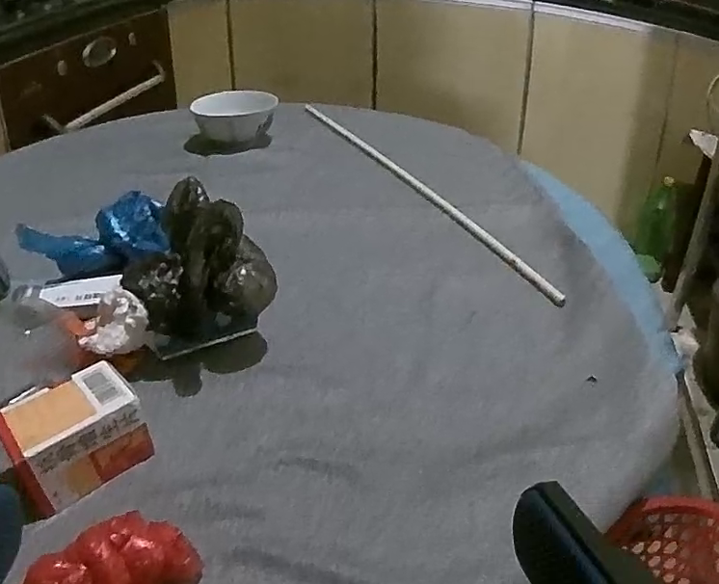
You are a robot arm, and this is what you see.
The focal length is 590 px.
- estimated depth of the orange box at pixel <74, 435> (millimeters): 288
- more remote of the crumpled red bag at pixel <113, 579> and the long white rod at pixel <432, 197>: long white rod
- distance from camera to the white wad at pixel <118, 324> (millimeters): 367
